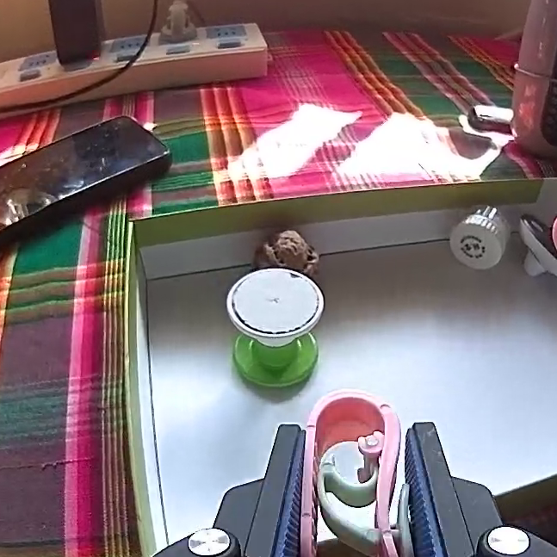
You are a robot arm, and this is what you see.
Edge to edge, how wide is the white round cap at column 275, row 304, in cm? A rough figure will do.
About 3 centimeters.
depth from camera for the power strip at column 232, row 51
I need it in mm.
About 369 millimeters.
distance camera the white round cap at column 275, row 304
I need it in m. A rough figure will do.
About 0.18 meters.
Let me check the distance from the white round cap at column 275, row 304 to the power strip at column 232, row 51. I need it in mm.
About 277 millimeters.
